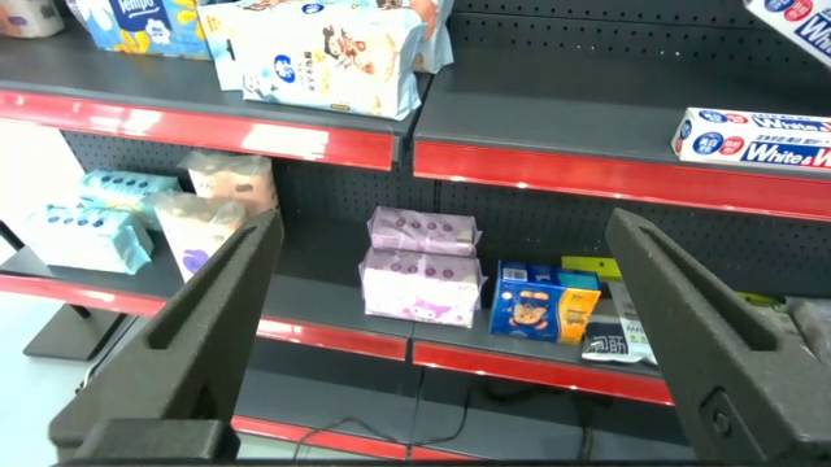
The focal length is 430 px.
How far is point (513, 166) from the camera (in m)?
0.466
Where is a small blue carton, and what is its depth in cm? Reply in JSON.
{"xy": [543, 301], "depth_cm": 69.2}
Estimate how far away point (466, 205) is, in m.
0.887
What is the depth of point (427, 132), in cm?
47.5
